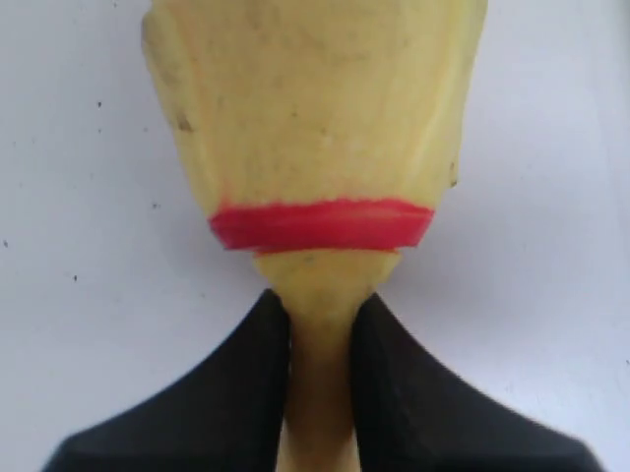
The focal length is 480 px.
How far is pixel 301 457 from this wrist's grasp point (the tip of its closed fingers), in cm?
2.4

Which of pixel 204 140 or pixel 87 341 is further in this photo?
pixel 87 341

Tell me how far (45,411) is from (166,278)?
5.7 cm

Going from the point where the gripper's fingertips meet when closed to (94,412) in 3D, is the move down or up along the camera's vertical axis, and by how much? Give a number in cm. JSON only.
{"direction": "down", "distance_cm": 2.6}

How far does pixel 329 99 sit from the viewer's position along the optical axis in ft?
0.306

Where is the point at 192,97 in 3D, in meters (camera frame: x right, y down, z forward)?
(-0.025, -0.024, 0.099)

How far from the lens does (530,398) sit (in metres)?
0.138

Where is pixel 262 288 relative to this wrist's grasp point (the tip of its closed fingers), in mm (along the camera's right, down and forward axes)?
(-17, -12, 24)

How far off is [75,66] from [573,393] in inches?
6.92

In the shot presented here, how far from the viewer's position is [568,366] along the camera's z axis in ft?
0.449

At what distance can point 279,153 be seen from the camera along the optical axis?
0.314 feet

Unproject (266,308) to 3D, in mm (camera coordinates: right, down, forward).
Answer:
(-10, 20, 104)

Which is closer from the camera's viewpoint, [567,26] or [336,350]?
[336,350]

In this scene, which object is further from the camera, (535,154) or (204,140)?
(535,154)

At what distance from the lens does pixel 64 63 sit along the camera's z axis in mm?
152

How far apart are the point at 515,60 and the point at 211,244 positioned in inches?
4.03

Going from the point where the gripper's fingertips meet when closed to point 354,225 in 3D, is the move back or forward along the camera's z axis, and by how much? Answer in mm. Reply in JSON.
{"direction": "back", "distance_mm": 22}

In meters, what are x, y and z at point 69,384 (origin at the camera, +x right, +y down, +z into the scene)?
(-0.076, 0.052, 0.152)

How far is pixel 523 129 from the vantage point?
13.7 cm

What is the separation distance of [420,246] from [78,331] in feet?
0.354

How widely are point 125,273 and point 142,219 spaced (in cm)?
1.7

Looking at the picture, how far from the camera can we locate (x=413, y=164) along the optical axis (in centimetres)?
10.2

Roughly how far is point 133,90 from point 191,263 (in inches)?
2.20

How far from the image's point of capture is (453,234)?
0.456 feet

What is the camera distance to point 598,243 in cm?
13.5
